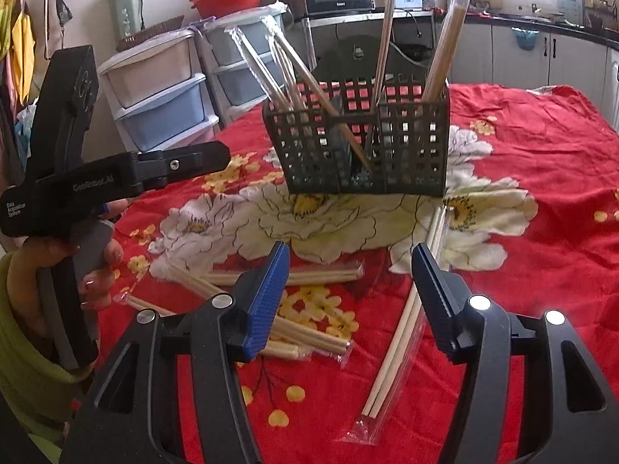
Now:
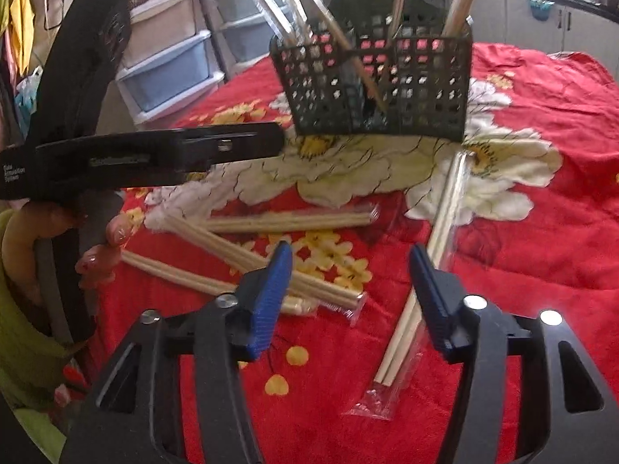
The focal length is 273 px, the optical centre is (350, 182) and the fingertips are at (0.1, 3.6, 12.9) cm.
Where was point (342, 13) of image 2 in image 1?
[331, 72]
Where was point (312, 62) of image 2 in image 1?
[302, 127]
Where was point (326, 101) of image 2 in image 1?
[316, 160]
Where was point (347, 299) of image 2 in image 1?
[337, 346]
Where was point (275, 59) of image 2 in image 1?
[268, 121]
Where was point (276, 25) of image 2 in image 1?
[268, 87]
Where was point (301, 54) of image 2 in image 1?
[291, 119]
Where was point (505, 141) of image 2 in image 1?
[484, 193]
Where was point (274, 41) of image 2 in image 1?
[266, 104]
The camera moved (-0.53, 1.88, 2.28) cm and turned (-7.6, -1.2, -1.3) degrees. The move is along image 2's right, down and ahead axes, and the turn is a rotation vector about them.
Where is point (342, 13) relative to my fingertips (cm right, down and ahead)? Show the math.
In image 1: (331, 72)
Lens distortion: too large to triangulate
Depth by eye ≈ 24.7 cm
Right of the camera ≈ -0.8 cm
Down from the camera ≈ -17.7 cm
From the fingertips = (right, down, depth) − fingertips = (-0.8, -17.7, 24.7) − (0.1, 3.6, 12.9) = (-0.9, -21.3, 11.8) cm
Between the fingers? no
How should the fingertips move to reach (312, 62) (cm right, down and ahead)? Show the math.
In image 1: (302, 127)
Lens distortion: too large to triangulate
Depth by eye ≈ 22.4 cm
Right of the camera ≈ -3.4 cm
Down from the camera ≈ -10.6 cm
From the fingertips = (right, down, depth) − fingertips = (-3.4, -10.6, 22.4) − (0.1, 3.6, 12.9) = (-3.5, -14.2, 9.5) cm
Between the fingers? no
